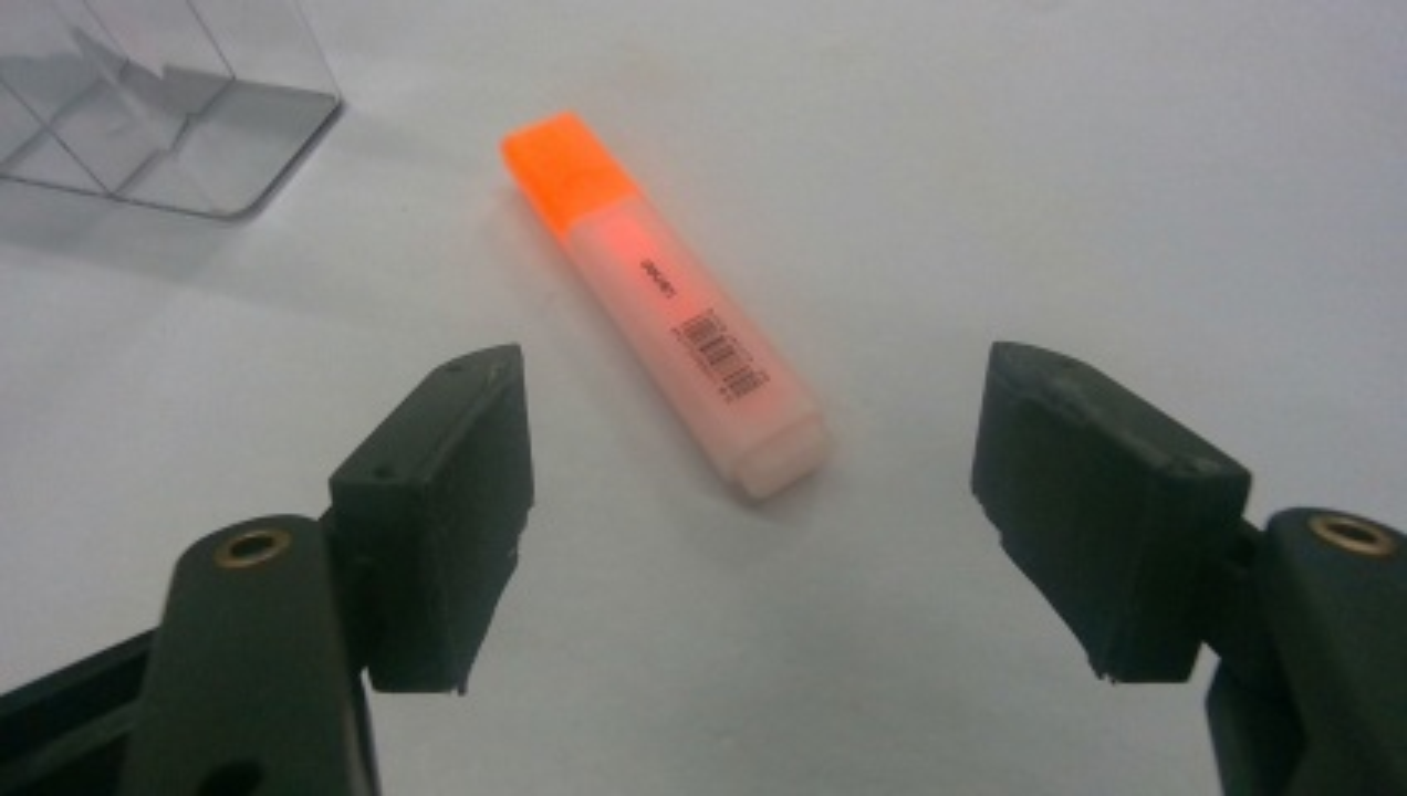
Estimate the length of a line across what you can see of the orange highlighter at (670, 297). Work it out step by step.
True size ≈ 2.4 cm
Edge pixels: (621, 332), (708, 271)
Size in the image = √((708 - 621)² + (332 - 271)²) = 106 px
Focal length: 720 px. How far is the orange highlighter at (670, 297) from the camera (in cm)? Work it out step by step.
Distance from the camera = focal length · true size / size in the image = 720 · 2.4 / 106 = 16.3 cm
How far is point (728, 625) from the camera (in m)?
0.137
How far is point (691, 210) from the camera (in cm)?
19.8
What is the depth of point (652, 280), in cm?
16.4
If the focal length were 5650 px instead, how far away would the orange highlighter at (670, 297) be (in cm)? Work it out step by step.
Distance from the camera = focal length · true size / size in the image = 5650 · 2.4 / 106 = 127.9 cm
